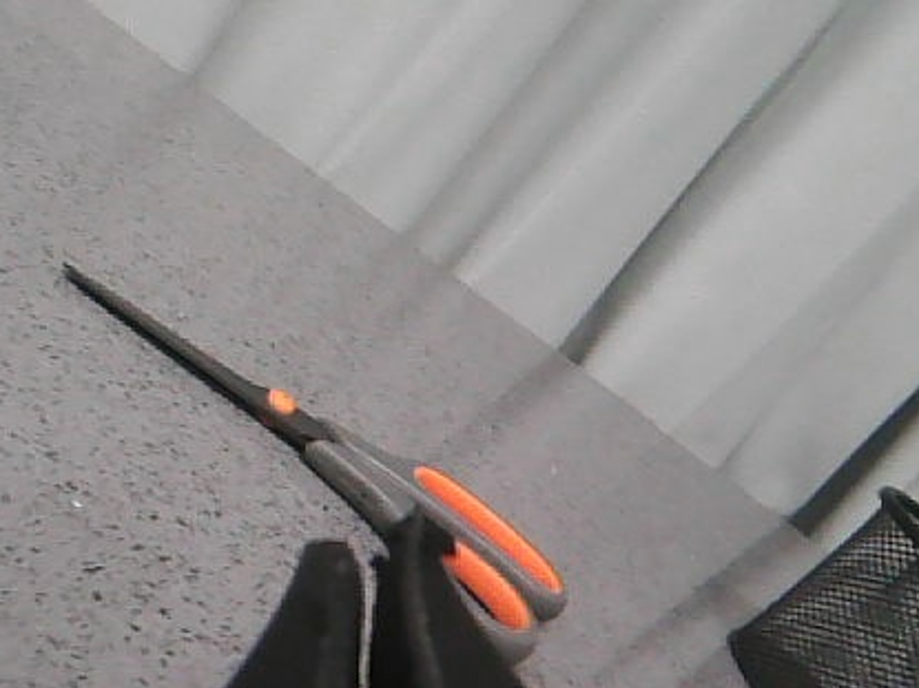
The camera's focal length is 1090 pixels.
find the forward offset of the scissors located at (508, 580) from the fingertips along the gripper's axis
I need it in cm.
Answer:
20.9 cm
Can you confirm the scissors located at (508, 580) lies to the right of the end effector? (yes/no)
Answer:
yes
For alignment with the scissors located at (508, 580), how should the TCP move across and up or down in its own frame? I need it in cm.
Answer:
right 4.8 cm, down 13.8 cm
